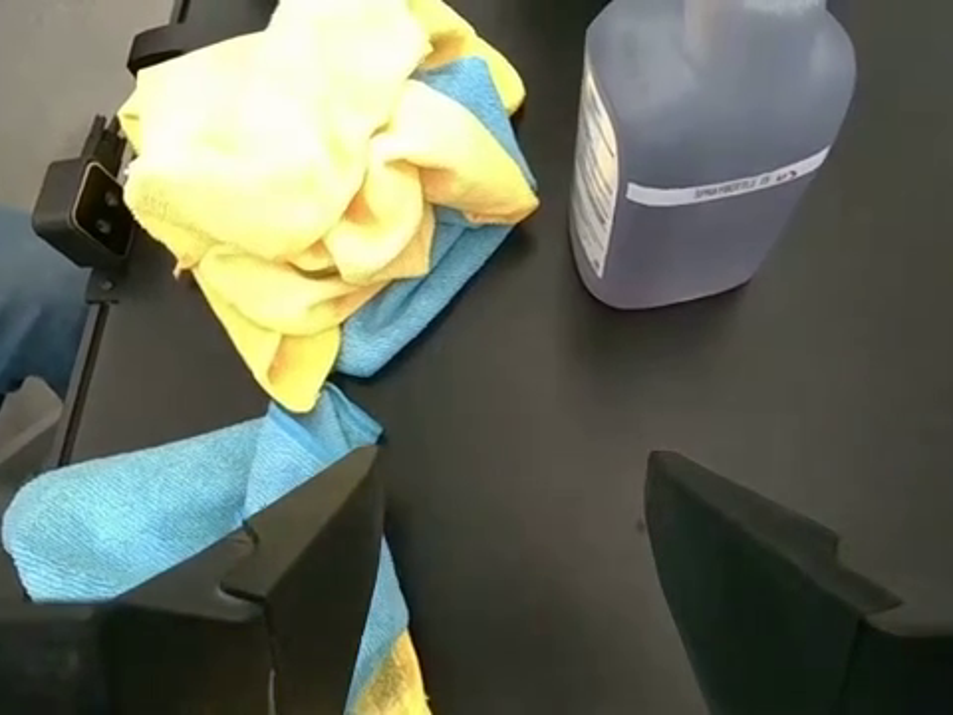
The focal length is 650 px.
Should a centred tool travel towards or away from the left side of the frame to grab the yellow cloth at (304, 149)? towards
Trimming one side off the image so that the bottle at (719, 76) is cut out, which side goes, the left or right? right
